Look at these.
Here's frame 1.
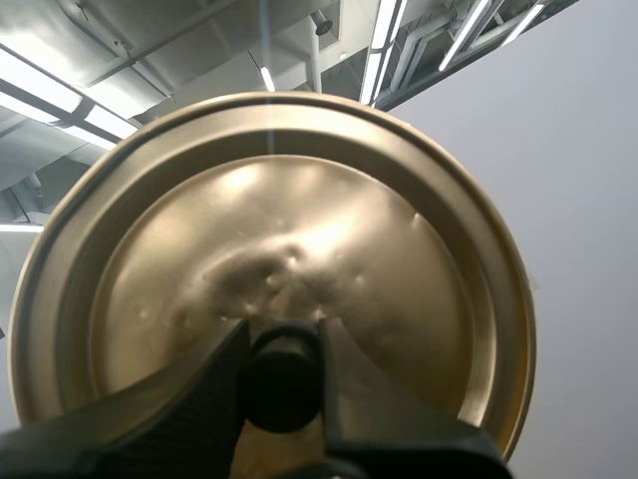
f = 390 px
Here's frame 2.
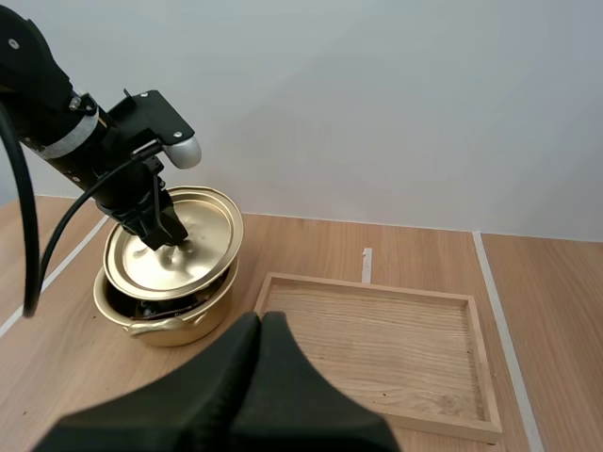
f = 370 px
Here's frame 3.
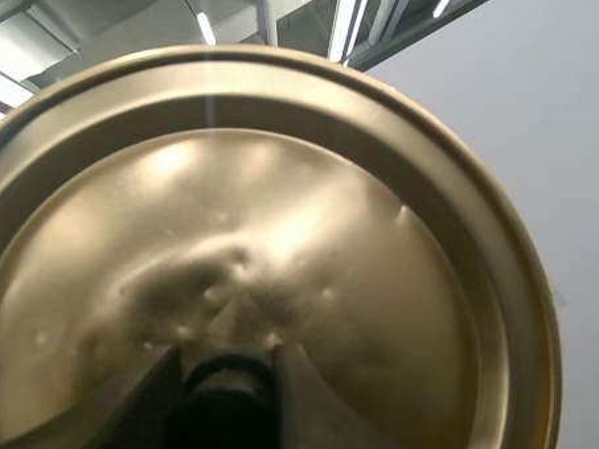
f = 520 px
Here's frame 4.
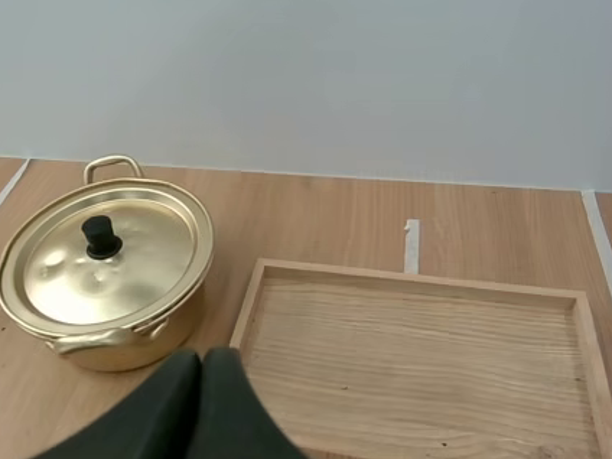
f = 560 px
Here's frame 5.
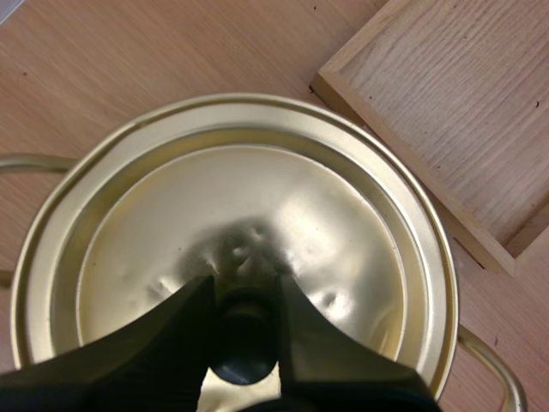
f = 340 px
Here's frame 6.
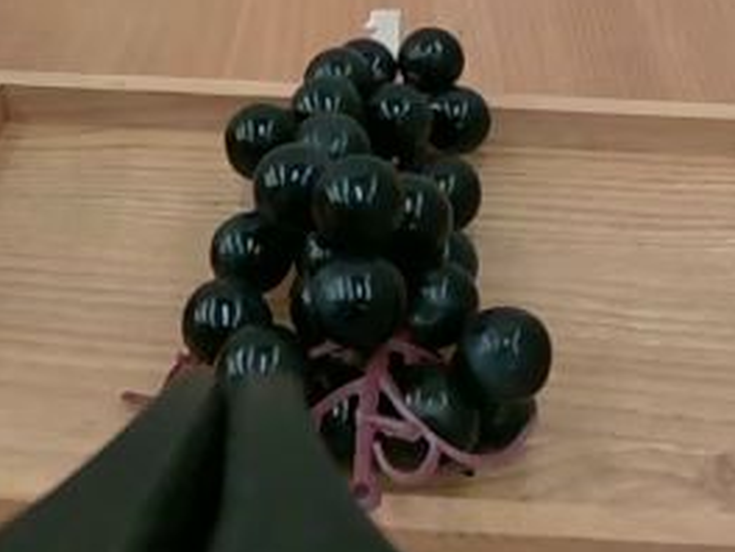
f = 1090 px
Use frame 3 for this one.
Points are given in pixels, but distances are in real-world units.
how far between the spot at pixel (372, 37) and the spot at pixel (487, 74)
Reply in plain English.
The estimated distance from the spot at pixel (487, 74) to the spot at pixel (372, 37) is 3.07 m.
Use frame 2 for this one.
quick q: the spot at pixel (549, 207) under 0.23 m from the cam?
No.
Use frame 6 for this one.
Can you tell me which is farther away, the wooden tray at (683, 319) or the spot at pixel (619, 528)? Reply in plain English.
Of the wooden tray at (683, 319) and the spot at pixel (619, 528), the one with the larger depth is the wooden tray at (683, 319).
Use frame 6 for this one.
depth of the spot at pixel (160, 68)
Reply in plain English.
The estimated depth of the spot at pixel (160, 68) from the camera is 0.40 m.
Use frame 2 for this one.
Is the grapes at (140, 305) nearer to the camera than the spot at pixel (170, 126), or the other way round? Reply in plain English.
Of the spot at pixel (170, 126) and the grapes at (140, 305), the shallower in depth is the spot at pixel (170, 126).
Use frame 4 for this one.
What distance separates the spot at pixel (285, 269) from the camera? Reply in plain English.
Along the camera's viewing axis, the spot at pixel (285, 269) is 0.48 m out.
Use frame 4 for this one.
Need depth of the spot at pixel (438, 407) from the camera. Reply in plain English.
The scene depth at the spot at pixel (438, 407) is 0.40 m.
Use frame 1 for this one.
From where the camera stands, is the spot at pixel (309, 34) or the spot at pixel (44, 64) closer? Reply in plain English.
Of the spot at pixel (309, 34) and the spot at pixel (44, 64), the camera is closer to the spot at pixel (44, 64).
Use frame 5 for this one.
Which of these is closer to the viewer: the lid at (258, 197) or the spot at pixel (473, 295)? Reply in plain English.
Comparing the lid at (258, 197) and the spot at pixel (473, 295), the smaller distance from the camera belongs to the lid at (258, 197).
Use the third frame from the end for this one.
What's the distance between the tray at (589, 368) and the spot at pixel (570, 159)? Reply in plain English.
In the real scene, the tray at (589, 368) and the spot at pixel (570, 159) are separated by 0.22 m, point to point.
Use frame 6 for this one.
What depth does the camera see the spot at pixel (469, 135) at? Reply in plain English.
From where the picture was taken, the spot at pixel (469, 135) is about 0.32 m away.
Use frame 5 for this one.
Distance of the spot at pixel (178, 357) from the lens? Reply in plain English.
By my estimate, the spot at pixel (178, 357) is 0.09 m from the camera.
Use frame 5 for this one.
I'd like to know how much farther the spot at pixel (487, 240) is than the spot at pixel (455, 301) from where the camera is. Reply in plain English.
The spot at pixel (487, 240) sits deeper in the scene than the spot at pixel (455, 301), by 0.05 m.
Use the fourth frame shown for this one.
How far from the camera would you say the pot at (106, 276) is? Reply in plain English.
The camera sees the pot at (106, 276) at a depth of 0.41 m.
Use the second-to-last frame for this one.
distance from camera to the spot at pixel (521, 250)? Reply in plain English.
In camera coordinates, the spot at pixel (521, 250) has a depth of 0.19 m.
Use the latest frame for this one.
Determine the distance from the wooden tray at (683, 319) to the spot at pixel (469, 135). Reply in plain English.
The actual distance between the wooden tray at (683, 319) and the spot at pixel (469, 135) is close to 0.08 m.
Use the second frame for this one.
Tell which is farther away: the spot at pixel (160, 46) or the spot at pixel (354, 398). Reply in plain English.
Depth comparison of the spot at pixel (160, 46) and the spot at pixel (354, 398): the farther is the spot at pixel (160, 46).
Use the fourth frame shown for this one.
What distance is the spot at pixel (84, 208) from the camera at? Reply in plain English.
By my estimate, the spot at pixel (84, 208) is 0.48 m from the camera.
